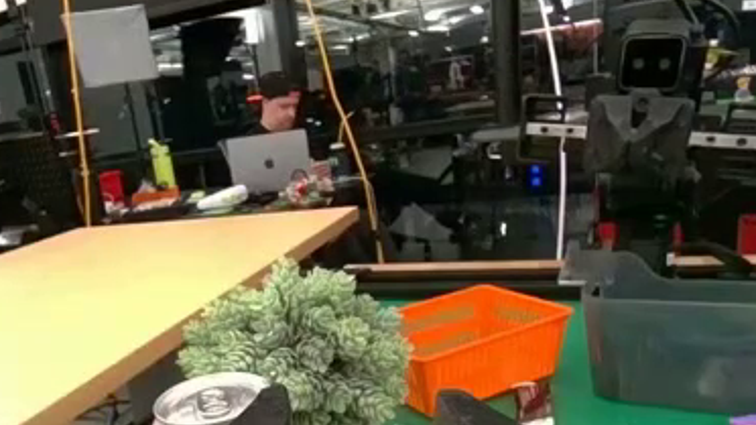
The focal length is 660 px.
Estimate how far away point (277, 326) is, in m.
0.394
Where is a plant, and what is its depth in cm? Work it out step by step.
Pixel: (303, 334)
Edges: (218, 300), (403, 394)
Size in pixels = sqrt((403 - 218)^2 + (394 - 300)^2) = 208 px
True size: about 13.0 cm
Distance from the camera = focal length * true size / size in pixels = 660 * 13.0 / 208 = 41.2 cm
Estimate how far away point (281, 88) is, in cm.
269.9
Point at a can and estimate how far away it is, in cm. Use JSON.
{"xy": [194, 409], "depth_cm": 29.8}
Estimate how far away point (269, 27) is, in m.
3.146
